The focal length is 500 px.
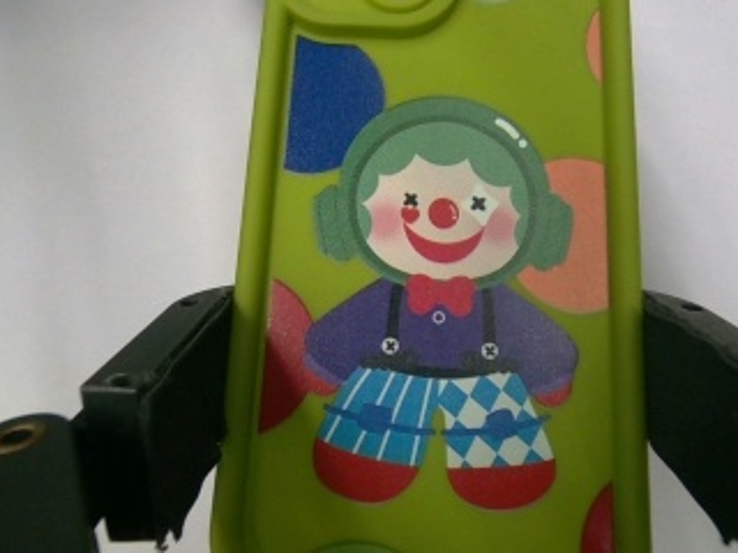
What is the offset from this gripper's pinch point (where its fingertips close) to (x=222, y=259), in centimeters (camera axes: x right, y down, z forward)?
(-6.5, -1.3, 7.2)

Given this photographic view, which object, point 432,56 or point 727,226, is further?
point 727,226

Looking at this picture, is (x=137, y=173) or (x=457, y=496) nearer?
(x=457, y=496)

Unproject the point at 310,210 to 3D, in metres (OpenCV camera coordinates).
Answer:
(-0.010, -0.011, 0.085)

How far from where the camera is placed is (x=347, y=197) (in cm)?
8.5

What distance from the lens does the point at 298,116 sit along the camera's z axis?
3.48 inches

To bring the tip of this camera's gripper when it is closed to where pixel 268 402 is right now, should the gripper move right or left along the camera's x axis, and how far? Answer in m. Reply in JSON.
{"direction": "left", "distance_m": 0.027}

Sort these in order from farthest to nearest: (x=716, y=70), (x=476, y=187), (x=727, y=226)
(x=716, y=70), (x=727, y=226), (x=476, y=187)

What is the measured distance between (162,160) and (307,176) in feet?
0.446

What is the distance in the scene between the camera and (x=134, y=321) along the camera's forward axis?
0.588ft

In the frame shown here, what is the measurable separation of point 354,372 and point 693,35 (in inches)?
8.58

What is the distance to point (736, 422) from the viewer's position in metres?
0.062

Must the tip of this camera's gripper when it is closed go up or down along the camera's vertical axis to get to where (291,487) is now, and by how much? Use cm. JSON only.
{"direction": "down", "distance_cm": 2.6}

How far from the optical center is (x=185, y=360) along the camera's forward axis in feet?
0.223

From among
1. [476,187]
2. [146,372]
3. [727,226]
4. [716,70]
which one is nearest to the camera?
[146,372]

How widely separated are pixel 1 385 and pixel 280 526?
151 millimetres

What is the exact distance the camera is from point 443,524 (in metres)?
0.075

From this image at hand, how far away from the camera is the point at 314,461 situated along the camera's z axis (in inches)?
3.03

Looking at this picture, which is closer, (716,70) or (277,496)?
(277,496)

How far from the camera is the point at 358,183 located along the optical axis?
85 mm

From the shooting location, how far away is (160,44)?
216 millimetres

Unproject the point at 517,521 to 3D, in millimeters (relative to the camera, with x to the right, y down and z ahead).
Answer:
(23, 37, 75)

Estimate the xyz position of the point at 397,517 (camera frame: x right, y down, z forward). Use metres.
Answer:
(0.004, 0.036, 0.075)

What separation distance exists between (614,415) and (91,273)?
7.05 inches

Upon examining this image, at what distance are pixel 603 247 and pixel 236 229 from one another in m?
0.138

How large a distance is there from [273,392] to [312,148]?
0.042 m

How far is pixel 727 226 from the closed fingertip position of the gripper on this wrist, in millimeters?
138
